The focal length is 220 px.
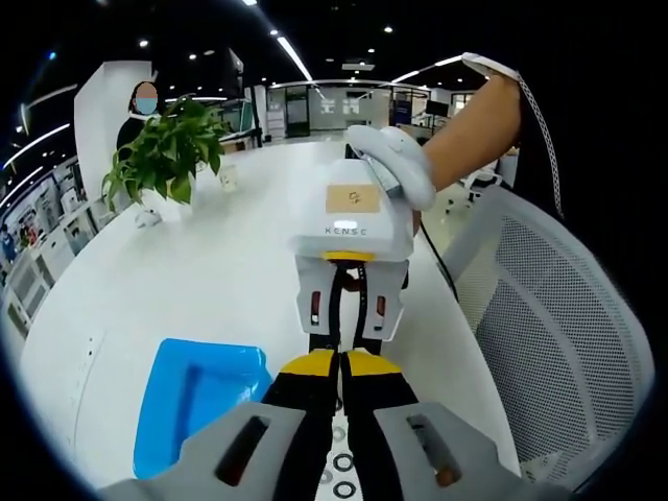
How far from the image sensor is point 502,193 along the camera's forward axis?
244 mm

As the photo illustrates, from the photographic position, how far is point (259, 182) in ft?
2.35

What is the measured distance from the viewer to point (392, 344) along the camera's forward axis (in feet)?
0.74

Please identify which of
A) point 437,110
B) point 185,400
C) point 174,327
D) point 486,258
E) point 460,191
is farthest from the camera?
point 437,110

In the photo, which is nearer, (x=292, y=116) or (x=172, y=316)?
(x=172, y=316)

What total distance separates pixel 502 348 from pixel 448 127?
0.925 feet

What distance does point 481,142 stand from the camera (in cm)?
17.6

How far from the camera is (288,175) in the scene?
75.3 cm

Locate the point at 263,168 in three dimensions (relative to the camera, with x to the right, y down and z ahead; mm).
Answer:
(-331, -363, 885)

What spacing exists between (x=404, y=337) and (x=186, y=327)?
28.4cm

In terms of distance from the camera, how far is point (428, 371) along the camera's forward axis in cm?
19.5

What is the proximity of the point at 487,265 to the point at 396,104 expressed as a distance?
6231 millimetres

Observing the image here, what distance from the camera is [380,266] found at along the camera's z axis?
0.16 metres

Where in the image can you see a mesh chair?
(553, 334)

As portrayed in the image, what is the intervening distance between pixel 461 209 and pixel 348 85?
4.84 metres

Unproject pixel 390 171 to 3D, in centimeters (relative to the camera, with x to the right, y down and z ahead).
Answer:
(2.6, -4.0, 10.4)

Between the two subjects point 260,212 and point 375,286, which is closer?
point 375,286

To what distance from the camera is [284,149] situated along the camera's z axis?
1291 mm
